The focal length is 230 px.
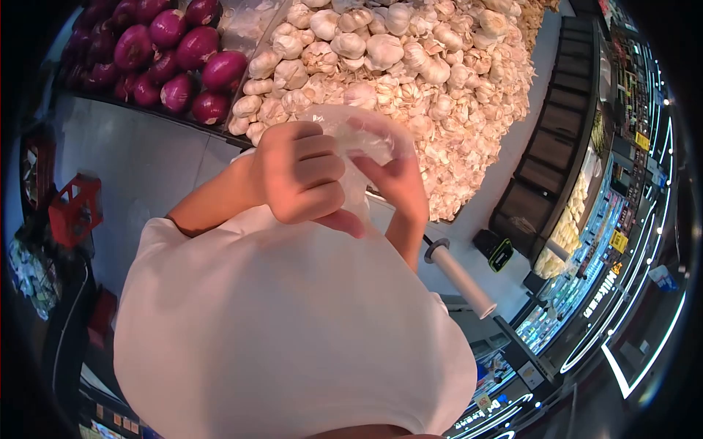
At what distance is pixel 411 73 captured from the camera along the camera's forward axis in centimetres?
34.4

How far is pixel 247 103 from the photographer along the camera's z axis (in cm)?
34.5

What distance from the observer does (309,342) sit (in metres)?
0.160

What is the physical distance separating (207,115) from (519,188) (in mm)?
2899

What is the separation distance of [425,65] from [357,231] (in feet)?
1.006

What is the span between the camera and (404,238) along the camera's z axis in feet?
1.174

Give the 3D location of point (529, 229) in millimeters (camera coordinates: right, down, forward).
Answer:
(1927, 102, 1880)

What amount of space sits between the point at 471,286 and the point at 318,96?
657mm

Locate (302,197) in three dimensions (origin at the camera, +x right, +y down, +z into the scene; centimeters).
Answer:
(-3.7, -1.7, 16.6)

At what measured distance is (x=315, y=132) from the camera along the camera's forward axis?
178mm

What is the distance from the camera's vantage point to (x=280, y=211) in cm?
16.6

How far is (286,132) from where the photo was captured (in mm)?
164

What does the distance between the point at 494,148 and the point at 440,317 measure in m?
0.602

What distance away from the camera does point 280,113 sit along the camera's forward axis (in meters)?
0.377

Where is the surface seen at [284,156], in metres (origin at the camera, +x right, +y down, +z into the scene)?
(-0.050, -0.049, 0.161)

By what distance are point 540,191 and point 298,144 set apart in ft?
9.081

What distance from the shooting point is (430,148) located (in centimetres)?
48.2
